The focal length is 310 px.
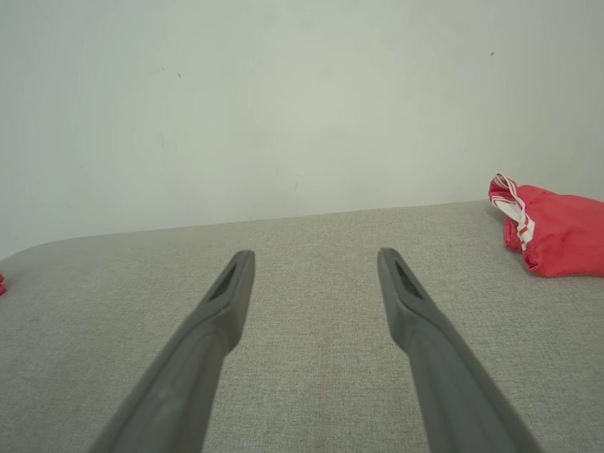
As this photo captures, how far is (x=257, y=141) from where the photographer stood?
0.654 m

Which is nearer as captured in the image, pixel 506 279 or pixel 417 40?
pixel 506 279

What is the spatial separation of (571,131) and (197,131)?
0.726 metres

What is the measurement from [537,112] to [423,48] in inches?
9.44

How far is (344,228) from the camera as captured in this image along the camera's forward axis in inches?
16.63

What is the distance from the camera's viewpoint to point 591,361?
187 mm

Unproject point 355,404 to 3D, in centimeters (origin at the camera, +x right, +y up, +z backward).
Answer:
(3.6, -12.0, -19.7)

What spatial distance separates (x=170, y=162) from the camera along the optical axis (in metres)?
0.708

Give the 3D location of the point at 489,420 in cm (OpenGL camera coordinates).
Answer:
(3.4, -3.6, -5.1)

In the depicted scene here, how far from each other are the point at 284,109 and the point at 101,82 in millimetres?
381

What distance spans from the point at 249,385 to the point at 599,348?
257 millimetres

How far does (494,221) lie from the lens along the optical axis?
1.247 ft

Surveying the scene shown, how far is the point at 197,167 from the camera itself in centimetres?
70.1

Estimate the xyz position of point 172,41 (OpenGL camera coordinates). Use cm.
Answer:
(-23.9, 34.3, -61.1)

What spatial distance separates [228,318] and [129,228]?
0.824 metres

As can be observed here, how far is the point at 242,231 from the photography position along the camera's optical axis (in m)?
0.479

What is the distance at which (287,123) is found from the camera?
0.628 m

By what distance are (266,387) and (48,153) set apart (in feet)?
2.716

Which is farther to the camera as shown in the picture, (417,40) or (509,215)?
(417,40)

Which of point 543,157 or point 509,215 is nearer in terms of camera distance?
point 509,215

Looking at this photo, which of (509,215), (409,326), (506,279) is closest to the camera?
(409,326)

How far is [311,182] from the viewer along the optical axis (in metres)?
0.668

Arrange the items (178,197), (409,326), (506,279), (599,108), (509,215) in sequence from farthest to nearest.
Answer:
1. (178,197)
2. (599,108)
3. (509,215)
4. (506,279)
5. (409,326)
